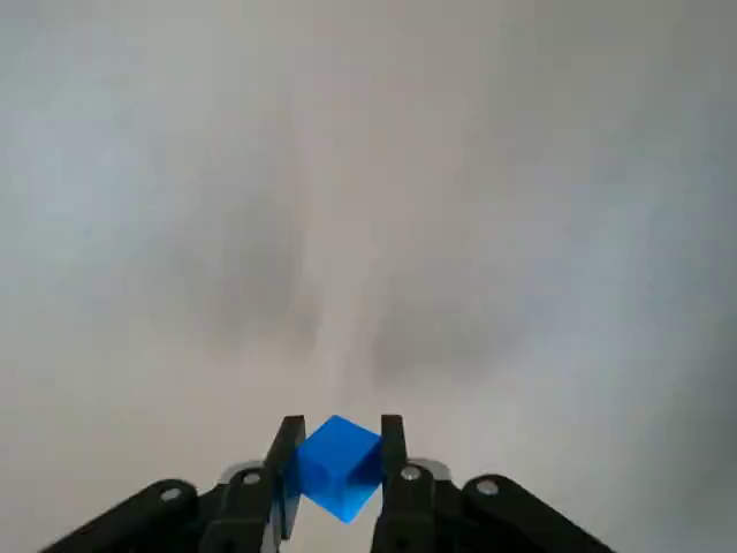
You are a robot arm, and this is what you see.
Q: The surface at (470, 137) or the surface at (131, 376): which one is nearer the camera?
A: The surface at (470, 137).
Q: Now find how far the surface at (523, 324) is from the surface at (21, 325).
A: 22.0 centimetres.
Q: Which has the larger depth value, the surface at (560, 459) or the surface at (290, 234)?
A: The surface at (560, 459).
